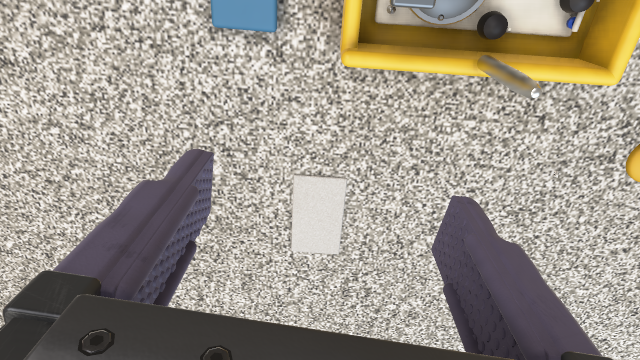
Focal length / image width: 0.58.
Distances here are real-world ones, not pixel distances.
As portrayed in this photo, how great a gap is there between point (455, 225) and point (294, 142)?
538 millimetres

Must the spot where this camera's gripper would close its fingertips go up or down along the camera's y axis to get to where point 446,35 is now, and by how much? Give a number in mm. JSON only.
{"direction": "up", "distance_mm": 221}

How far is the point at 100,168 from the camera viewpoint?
702 millimetres

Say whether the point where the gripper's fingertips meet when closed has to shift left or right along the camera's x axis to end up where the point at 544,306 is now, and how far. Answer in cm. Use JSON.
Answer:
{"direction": "right", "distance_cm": 5.4}

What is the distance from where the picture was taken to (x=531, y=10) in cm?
51.5

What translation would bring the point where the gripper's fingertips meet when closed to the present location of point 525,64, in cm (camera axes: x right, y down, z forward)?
(26.4, -16.0, 33.4)

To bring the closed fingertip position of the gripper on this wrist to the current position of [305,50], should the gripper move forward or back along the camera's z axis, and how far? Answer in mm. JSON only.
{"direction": "forward", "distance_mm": 435}

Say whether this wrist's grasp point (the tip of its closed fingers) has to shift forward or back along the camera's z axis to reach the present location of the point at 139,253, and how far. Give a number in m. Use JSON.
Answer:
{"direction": "back", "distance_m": 0.065}

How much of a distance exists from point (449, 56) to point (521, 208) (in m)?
0.376

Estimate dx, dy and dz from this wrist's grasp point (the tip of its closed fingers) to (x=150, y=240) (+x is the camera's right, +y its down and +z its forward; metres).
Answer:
(-0.046, 0.005, -0.060)

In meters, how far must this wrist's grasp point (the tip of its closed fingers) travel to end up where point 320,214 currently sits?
0.579

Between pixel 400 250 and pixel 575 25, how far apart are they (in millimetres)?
478

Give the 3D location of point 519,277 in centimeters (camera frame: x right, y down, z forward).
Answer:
(5.7, 2.8, 10.6)

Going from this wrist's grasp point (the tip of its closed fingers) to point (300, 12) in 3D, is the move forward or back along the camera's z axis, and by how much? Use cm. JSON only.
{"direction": "forward", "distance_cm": 40.9}

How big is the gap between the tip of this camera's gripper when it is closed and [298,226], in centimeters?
59.9

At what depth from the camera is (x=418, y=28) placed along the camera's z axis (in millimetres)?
545

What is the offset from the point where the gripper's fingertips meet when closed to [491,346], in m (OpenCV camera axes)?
(0.045, 0.037, -0.048)

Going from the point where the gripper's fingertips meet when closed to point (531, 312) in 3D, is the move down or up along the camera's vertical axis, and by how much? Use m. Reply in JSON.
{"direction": "down", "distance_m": 0.024}

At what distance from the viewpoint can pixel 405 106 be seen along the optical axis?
62.7 centimetres

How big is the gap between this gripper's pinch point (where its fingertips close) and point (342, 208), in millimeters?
571
